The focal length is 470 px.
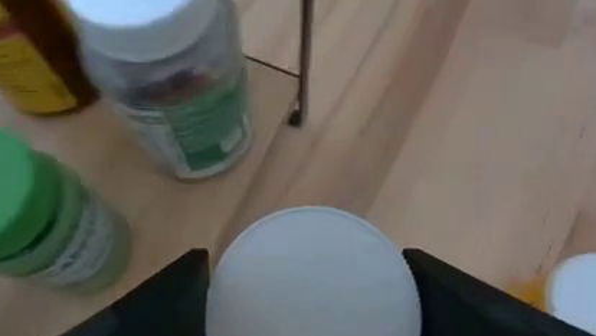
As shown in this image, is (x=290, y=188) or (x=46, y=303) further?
(x=290, y=188)

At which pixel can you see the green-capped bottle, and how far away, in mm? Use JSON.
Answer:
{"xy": [3, 205], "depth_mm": 140}

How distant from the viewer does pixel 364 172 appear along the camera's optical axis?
29.9cm

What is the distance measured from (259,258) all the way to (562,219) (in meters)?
0.253

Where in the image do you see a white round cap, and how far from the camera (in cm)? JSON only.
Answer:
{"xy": [311, 319], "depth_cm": 9.5}

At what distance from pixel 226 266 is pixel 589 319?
0.578 feet

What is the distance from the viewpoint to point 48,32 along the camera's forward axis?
0.211m

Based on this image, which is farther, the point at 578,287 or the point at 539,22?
the point at 539,22

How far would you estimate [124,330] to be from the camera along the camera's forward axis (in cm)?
6.4

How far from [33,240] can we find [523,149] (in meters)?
0.283

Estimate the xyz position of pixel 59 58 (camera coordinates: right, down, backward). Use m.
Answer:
(-0.118, -0.054, -0.226)

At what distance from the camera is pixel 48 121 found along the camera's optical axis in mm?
260

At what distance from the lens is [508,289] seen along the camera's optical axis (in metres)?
0.271

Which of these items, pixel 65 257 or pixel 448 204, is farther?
pixel 448 204

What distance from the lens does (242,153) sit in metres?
0.243

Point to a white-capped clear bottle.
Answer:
(161, 46)

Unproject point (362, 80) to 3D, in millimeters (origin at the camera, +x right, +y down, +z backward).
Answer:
(43, -60, -327)

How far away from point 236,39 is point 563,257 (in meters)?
0.227

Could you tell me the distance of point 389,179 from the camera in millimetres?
298

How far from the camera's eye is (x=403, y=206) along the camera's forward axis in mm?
290
